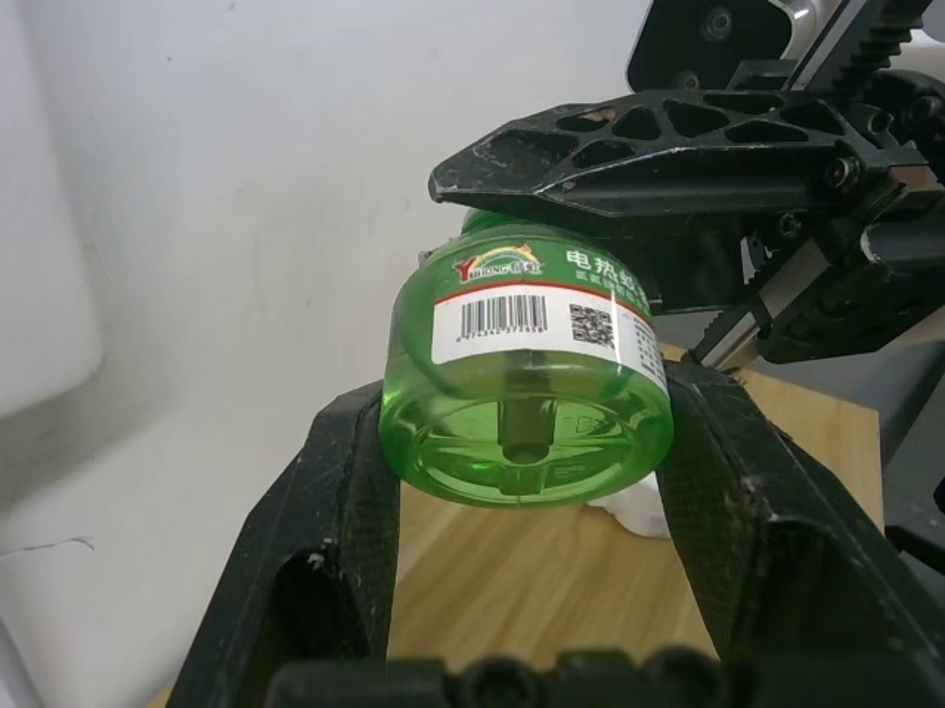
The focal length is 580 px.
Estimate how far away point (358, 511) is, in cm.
7.1
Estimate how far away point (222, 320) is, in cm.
23.1
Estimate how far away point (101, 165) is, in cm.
16.8
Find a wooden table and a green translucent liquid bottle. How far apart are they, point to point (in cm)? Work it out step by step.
Wooden table: at (547, 583), depth ≈ 33.6 cm
Green translucent liquid bottle: at (530, 387), depth ≈ 7.5 cm
Offset across the image ≈ 13.5 cm
Depth offset = 33.6 - 7.5 = 26.1 cm
Straight-line distance = sqrt(offset across the image^2 + depth offset^2) = sqrt(13.5^2 + 26.1^2) = 29.4 cm
